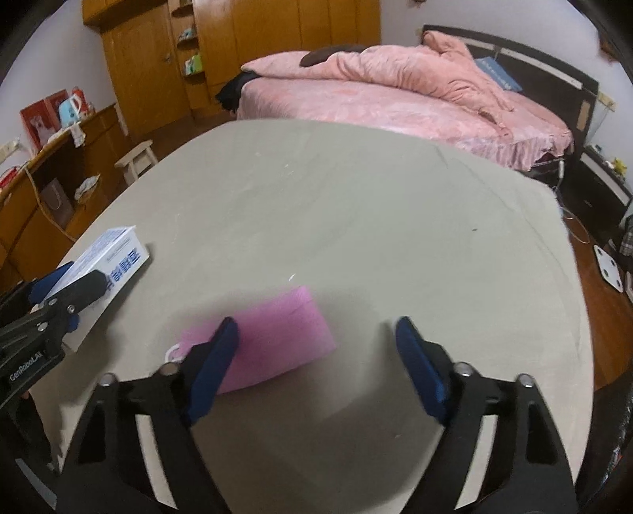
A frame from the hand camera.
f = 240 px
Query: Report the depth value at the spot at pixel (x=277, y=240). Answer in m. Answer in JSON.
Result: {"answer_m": 0.174}
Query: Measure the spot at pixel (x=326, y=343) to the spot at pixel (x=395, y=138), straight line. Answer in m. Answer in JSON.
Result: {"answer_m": 0.278}
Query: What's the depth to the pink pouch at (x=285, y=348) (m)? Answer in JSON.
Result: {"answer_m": 0.118}
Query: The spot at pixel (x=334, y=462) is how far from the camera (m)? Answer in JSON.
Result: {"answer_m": 0.082}
